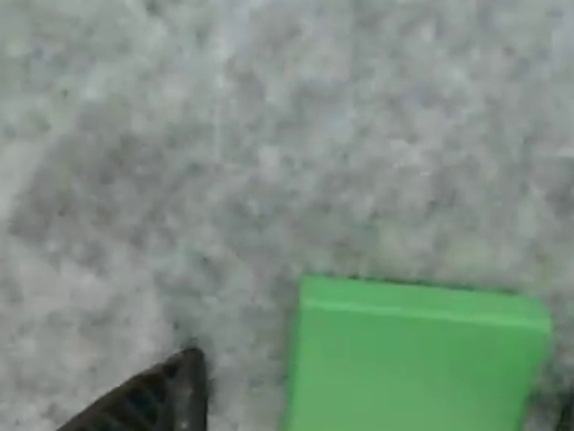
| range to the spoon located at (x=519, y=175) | No spoon visible |
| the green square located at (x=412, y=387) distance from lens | 11 centimetres |
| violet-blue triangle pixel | Not found |
